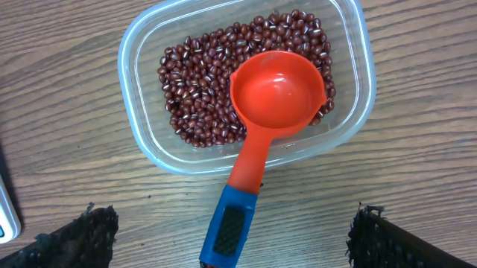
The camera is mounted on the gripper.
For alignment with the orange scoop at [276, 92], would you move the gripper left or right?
right
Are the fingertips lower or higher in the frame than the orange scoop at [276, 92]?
Lower.
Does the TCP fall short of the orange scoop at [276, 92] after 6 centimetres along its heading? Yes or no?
Yes.
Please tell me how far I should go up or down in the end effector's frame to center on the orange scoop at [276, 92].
Up by 2.2 centimetres.
